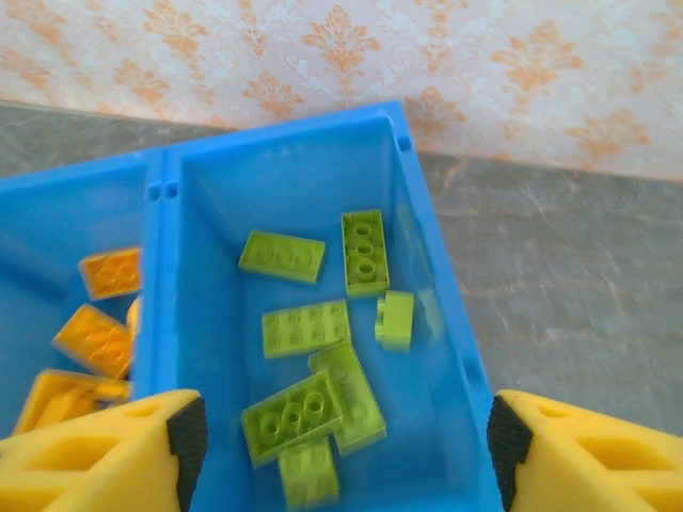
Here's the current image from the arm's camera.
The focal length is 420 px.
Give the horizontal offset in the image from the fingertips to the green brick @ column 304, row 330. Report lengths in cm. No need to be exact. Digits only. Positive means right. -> -3
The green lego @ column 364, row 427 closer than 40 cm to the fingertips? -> Yes
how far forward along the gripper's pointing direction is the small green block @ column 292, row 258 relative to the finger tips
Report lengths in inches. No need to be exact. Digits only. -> 9
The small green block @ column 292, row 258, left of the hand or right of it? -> left
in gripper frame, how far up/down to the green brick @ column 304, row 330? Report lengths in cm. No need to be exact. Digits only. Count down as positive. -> 11
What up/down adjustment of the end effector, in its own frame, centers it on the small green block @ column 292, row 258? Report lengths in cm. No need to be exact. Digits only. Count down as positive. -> 8
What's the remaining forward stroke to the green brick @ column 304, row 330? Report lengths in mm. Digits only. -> 179
